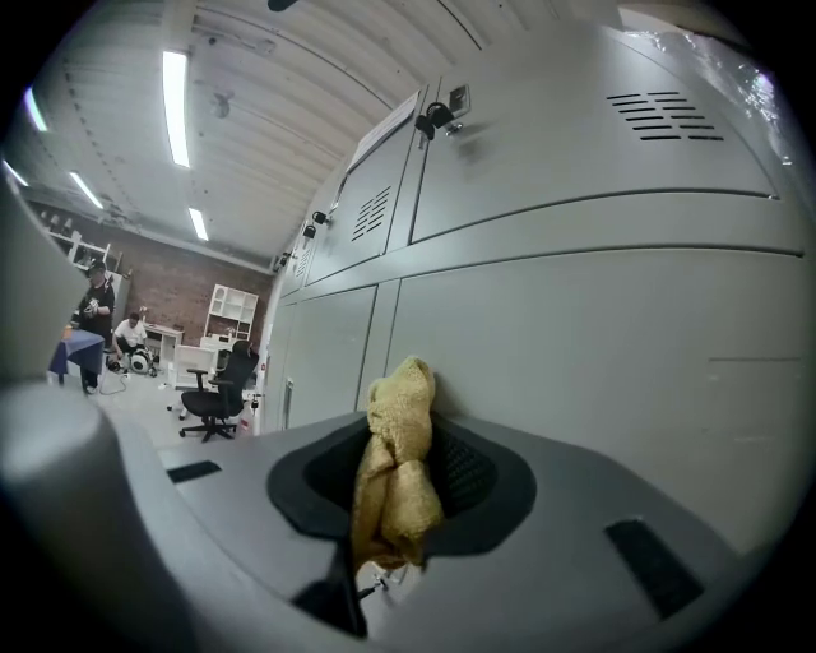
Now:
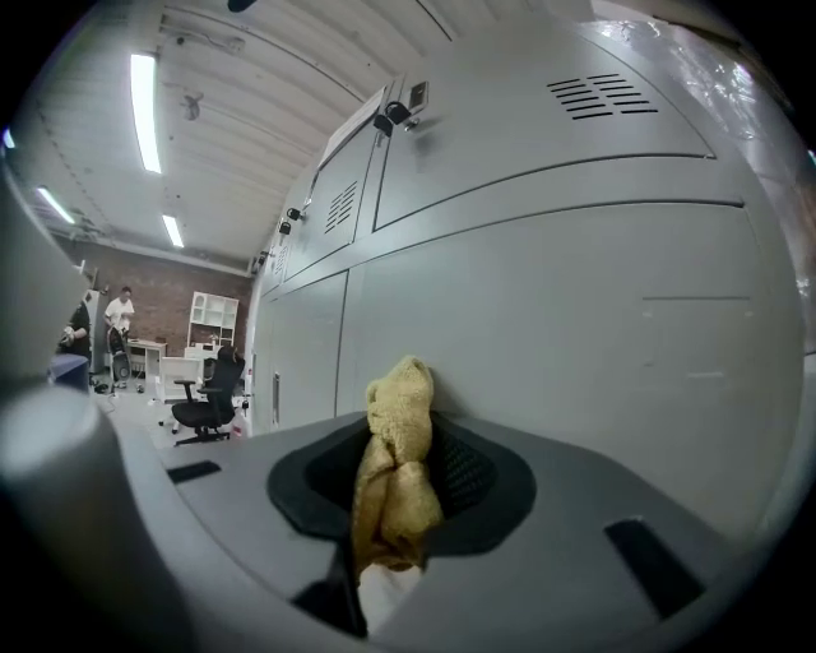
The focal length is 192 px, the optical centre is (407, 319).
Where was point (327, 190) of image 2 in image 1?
[355, 195]
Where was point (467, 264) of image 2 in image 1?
[525, 297]
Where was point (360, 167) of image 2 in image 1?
[393, 173]
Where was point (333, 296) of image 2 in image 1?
[359, 310]
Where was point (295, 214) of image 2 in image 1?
[320, 218]
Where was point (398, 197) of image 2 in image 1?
[439, 208]
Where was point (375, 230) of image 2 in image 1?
[411, 243]
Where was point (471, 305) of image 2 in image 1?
[527, 346]
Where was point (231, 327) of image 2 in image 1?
[248, 321]
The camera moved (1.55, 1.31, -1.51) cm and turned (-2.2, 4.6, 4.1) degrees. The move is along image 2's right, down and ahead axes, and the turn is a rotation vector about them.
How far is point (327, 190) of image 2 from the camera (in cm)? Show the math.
In image 1: (355, 195)
Lens distortion: too large to triangulate
Depth: about 28.6 cm
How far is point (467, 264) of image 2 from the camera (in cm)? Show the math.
In image 1: (525, 297)
Lens distortion: too large to triangulate
Depth: about 10.4 cm
